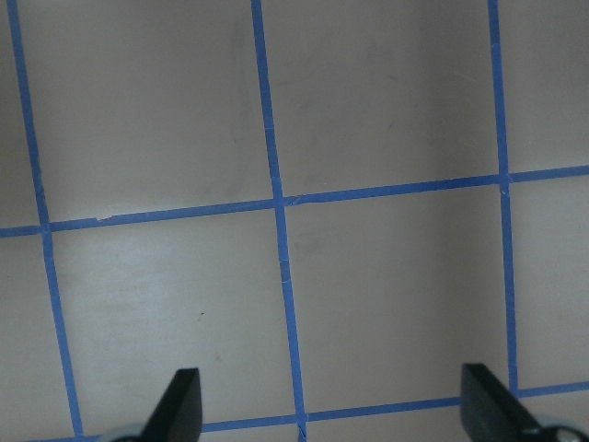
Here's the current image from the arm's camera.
Q1. How far into the scene is the spot at pixel (125, 22), counting from the camera?
A1. 42.8 centimetres

Q2. How far does the camera sit from the spot at pixel (136, 429)?
A2. 47.4 centimetres

Q3. How far is the spot at pixel (136, 429) from the spot at pixel (38, 62)?
A3. 40.3 centimetres

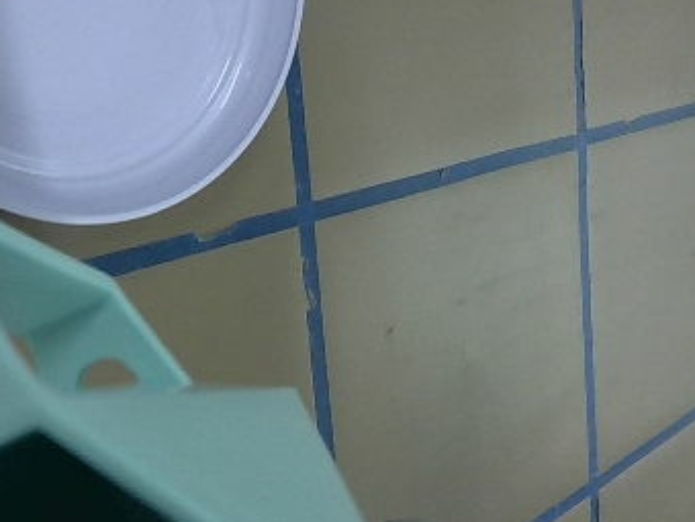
Q4. How far into the scene is the spot at pixel (467, 306), counting from the camera?
A4. 55.2 centimetres

Q5. How far does the camera sit from the spot at pixel (630, 113)?
A5. 66.0 centimetres

Q6. How far is the spot at pixel (546, 267) from the spot at pixel (661, 230)?
A6. 14.7 centimetres

